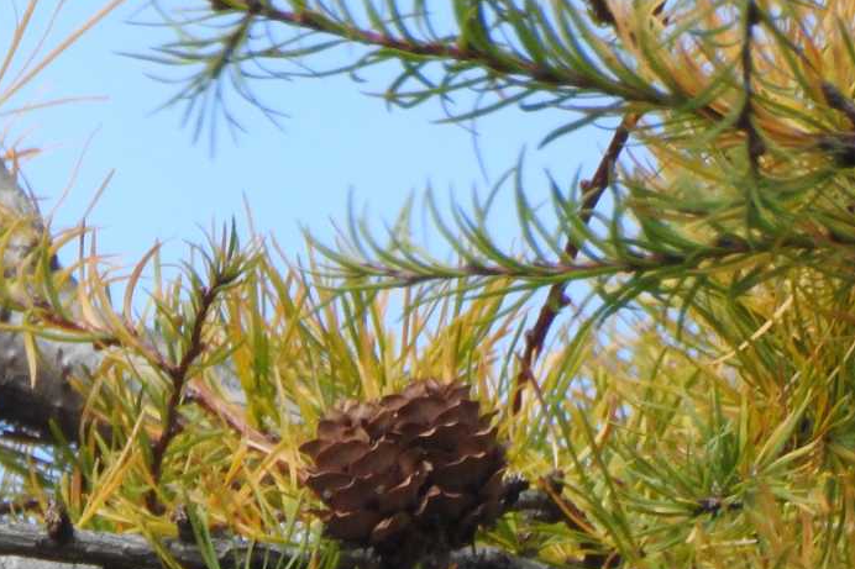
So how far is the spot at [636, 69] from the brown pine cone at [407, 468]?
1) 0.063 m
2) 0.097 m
2) 0.097 m
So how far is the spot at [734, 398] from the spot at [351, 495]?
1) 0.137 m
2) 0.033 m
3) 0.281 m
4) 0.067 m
4) 0.067 m
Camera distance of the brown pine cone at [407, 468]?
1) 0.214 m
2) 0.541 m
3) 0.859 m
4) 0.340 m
2) 0.541 m
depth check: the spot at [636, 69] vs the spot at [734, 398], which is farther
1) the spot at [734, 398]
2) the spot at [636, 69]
1) the spot at [734, 398]
